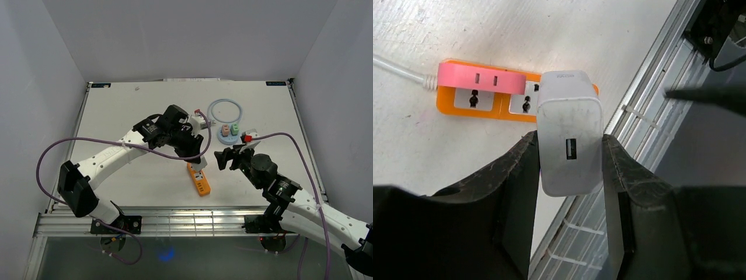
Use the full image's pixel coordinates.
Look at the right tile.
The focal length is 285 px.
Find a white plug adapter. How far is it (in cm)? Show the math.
Position in the image: (568, 139)
Edge pixels: (538, 135), (602, 131)
Span in pixels = √((602 - 538)² + (135 - 131)²) = 64 px
Real span ≈ 3.1 cm
Depth = focal length · real span / span in pixels = 285 · 3.1 / 64 = 13.8 cm
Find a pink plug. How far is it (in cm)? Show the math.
Position in the image: (481, 76)
Edge pixels: (437, 72), (526, 82)
Span in pixels = √((526 - 437)² + (82 - 72)²) = 90 px
Real span ≈ 6.4 cm
Depth = focal length · real span / span in pixels = 285 · 6.4 / 90 = 20.3 cm
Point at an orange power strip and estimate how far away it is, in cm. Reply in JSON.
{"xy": [454, 107], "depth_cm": 25.3}
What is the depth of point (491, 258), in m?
0.071
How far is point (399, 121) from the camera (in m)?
0.264
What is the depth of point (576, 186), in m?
0.146
